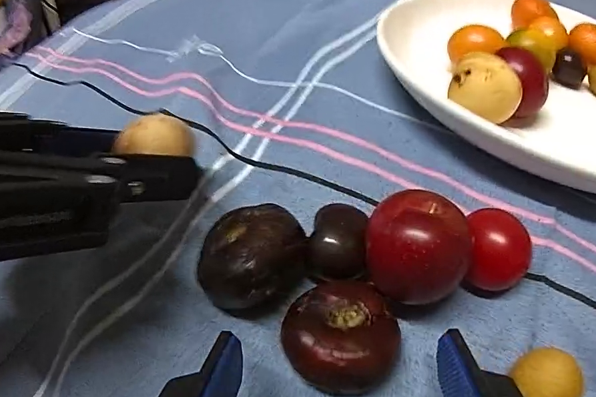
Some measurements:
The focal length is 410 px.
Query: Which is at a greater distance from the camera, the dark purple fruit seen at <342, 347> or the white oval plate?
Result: white oval plate
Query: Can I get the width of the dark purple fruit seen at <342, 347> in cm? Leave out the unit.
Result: 3.8
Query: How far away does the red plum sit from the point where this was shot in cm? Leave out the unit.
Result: 12.7
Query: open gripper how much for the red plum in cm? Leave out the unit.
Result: 3.5
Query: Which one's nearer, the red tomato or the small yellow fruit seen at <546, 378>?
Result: small yellow fruit
